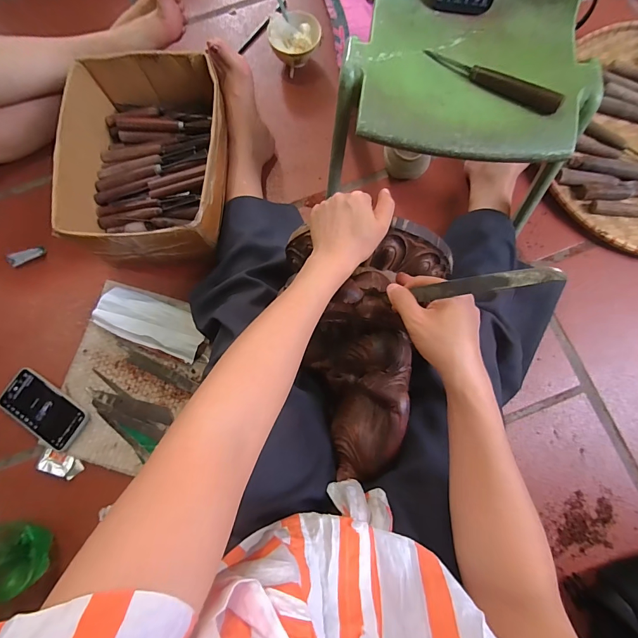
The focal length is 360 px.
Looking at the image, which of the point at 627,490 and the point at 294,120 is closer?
the point at 627,490

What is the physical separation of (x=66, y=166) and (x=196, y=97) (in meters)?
0.25

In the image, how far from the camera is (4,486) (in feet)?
1.93

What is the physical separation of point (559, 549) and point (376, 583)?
45.6cm

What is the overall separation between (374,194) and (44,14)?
844 millimetres

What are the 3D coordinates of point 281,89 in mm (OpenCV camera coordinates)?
(-77, -475, 737)

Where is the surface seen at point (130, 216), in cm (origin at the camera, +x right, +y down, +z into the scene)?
(-33.1, -17.9, 62.6)

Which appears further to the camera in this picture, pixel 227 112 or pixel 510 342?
pixel 227 112

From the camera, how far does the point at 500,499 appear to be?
30.6cm

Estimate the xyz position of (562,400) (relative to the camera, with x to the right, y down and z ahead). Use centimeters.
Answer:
(41.4, 13.9, 60.5)

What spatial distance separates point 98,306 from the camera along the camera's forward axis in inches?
24.62

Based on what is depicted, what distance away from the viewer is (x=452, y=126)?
42.3cm

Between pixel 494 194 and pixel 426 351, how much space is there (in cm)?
43.3

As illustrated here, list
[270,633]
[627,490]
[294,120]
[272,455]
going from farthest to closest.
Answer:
[294,120] > [627,490] > [272,455] > [270,633]

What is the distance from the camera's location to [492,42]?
468 mm

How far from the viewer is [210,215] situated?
555mm

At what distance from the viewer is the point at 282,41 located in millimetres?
706

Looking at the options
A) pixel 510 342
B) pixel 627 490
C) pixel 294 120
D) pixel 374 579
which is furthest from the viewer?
pixel 294 120

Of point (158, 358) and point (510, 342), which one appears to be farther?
point (158, 358)

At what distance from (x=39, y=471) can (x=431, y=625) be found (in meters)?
0.65

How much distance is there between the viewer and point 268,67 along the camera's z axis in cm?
74.6

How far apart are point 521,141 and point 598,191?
1.142 feet

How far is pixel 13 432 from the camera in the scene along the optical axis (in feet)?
1.98
